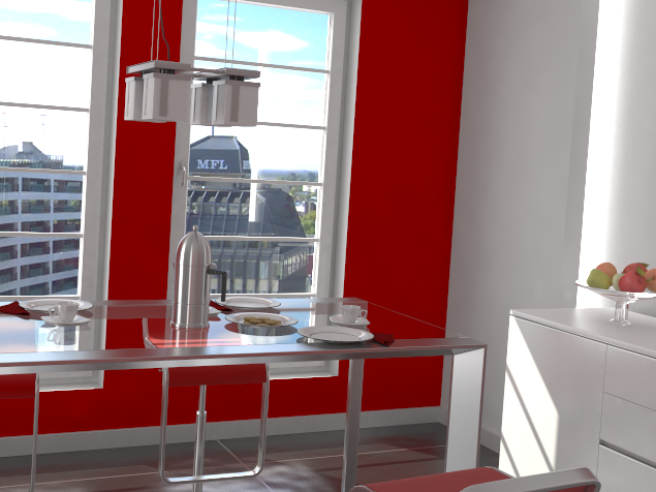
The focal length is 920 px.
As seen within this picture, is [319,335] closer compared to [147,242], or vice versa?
[319,335]

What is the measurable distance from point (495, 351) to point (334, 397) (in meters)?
0.92

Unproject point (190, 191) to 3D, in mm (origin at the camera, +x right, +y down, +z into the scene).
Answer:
(-715, -282, 4739)

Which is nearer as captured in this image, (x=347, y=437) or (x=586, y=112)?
(x=347, y=437)

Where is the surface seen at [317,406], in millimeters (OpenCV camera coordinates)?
(-58, 879, 5076)

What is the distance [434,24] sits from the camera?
5128 mm

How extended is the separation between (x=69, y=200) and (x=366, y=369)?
1886 millimetres

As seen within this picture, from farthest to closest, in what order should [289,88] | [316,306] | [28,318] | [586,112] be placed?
[289,88], [586,112], [316,306], [28,318]

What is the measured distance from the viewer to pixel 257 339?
2492mm

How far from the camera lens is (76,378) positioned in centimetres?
460

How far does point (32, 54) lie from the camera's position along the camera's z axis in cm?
431

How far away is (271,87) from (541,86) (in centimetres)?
141

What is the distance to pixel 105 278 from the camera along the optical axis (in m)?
4.53

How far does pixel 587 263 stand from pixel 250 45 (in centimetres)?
206

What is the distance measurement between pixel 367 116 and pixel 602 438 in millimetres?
2196

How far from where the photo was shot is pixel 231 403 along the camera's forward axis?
485 cm

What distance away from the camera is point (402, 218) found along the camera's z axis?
5180mm

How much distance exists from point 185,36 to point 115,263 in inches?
47.2

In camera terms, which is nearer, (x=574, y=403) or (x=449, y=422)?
(x=449, y=422)

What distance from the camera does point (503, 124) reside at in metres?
4.92

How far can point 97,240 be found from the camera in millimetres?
4541

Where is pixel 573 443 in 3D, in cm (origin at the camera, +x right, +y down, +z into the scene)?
(98, 79, 373)

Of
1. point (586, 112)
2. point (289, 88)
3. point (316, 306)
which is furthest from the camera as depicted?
point (289, 88)
